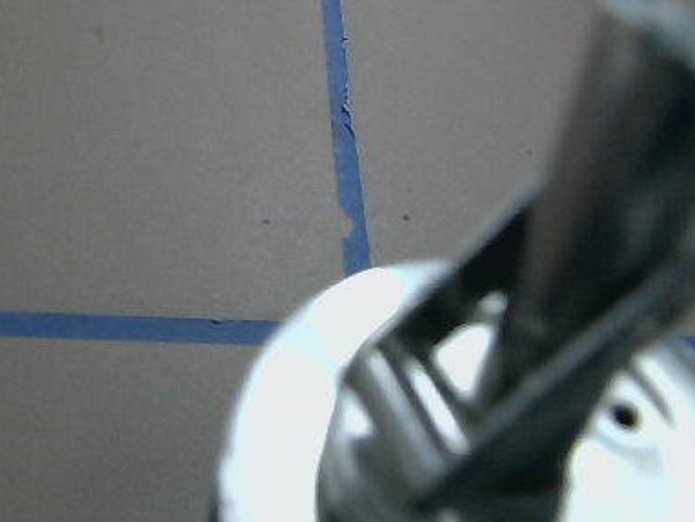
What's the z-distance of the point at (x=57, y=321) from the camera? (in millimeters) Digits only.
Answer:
275
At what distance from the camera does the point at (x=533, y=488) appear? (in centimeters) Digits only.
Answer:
15.5
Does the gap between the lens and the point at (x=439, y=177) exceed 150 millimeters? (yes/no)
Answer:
Yes.
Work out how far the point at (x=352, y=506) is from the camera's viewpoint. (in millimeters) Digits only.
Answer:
152
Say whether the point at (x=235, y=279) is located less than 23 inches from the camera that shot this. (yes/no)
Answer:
Yes.
